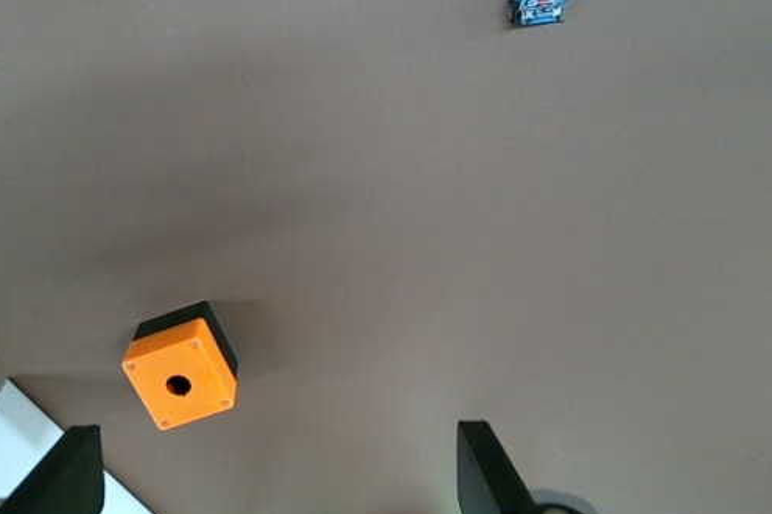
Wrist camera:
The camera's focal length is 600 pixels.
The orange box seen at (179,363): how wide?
roughly 8.9 centimetres
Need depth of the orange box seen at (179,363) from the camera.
roughly 50.6 centimetres
